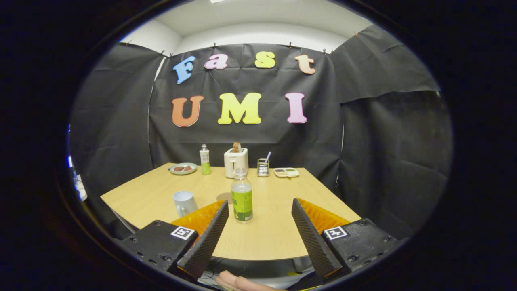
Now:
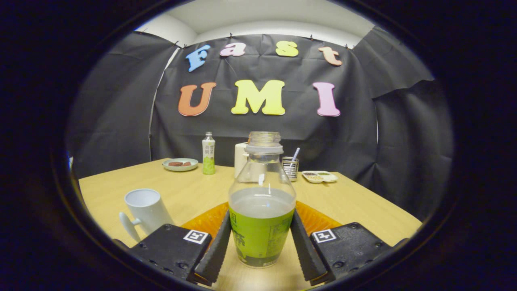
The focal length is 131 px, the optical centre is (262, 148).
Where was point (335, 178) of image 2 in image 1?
[298, 174]
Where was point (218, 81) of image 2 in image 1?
[205, 94]
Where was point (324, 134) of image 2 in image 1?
[294, 137]
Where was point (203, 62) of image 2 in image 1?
[190, 75]
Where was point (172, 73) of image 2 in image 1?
[161, 85]
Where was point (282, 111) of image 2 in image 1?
[259, 120]
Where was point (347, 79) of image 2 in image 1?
[318, 86]
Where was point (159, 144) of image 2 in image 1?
[158, 151]
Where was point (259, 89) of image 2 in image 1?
[240, 102]
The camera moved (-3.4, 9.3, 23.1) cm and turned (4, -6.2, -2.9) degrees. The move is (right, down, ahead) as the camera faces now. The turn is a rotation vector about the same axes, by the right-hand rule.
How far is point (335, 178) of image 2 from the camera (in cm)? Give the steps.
In image 1: (298, 174)
Lens distortion: too large to triangulate
Depth ~ 49.0 cm
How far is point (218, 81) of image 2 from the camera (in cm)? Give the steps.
In image 1: (205, 94)
Lens distortion: too large to triangulate
Depth ~ 81.6 cm
